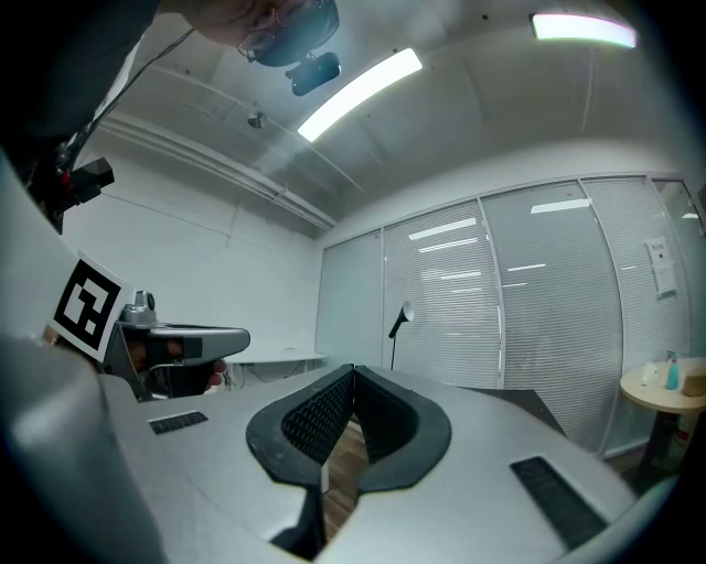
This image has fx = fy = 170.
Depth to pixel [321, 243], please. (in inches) 102.9 inches, roughly.
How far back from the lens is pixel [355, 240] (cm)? It's about 215.7 centimeters away.
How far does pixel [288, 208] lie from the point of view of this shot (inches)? Maybe 81.8 inches.
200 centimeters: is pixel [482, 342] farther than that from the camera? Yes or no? no
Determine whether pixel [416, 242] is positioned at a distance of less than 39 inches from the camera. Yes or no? no
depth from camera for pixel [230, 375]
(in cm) About 137.0 centimeters.
